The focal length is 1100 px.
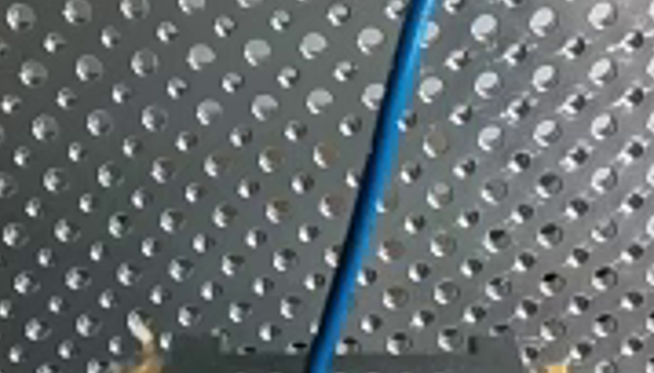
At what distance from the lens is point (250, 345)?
16.84 inches

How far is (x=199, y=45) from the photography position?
0.39m

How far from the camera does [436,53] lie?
1.272ft

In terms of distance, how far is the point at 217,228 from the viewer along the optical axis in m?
0.41

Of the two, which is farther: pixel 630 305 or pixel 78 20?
pixel 630 305

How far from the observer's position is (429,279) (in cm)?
41.8

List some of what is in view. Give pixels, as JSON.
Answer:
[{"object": "blue cable", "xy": [400, 93]}]

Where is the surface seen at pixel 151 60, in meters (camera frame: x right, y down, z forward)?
(-0.062, -0.045, 0.394)

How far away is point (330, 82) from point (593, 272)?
0.12 metres

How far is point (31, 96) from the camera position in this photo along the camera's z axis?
1.296 ft

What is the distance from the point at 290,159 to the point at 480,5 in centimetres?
8.6

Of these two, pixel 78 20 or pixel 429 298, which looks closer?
pixel 78 20

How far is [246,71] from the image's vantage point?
391 mm

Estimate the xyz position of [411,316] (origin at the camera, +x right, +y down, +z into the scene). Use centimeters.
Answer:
(3.3, 5.0, 42.3)

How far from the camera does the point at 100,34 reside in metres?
0.39

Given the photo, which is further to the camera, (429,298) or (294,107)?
(429,298)

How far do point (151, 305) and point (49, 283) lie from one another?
0.04m

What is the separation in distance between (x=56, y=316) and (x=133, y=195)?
6.0 centimetres
